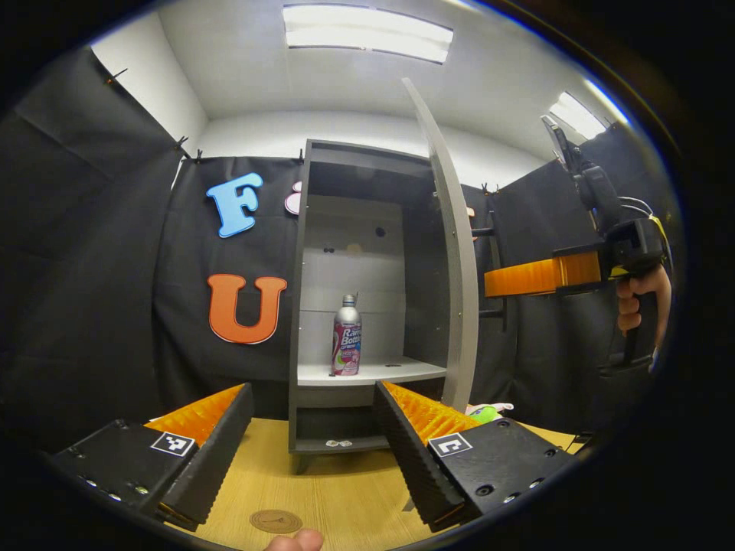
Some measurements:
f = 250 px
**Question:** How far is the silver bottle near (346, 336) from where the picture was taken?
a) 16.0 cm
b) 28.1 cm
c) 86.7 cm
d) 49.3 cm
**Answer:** d

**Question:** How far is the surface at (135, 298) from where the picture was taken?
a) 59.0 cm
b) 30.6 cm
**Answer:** a

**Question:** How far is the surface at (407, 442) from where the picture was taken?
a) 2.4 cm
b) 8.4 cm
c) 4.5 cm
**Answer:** b

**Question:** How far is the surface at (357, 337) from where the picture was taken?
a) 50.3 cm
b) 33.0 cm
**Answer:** a

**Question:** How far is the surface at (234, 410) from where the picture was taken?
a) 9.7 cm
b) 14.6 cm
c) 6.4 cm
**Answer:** a

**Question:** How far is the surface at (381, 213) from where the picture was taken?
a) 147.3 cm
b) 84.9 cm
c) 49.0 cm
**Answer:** b

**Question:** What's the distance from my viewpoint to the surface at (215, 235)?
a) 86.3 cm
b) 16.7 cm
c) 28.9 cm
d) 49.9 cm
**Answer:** a

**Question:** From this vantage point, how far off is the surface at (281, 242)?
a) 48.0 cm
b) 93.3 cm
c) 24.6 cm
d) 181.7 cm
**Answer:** b

